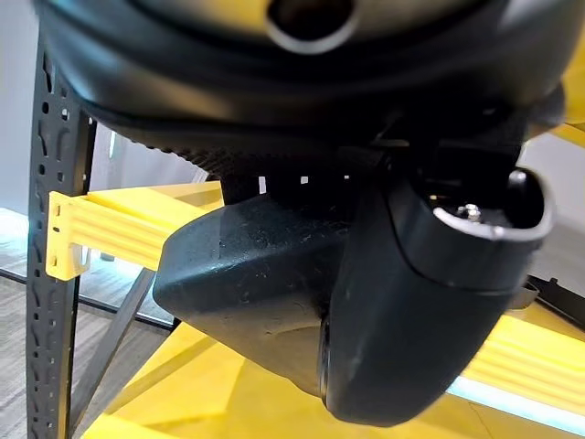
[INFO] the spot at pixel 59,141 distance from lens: 29.3 cm
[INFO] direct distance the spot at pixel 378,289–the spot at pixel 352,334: 1.8 cm
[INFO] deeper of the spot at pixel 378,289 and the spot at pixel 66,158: The spot at pixel 66,158
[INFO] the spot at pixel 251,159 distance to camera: 6.9 cm
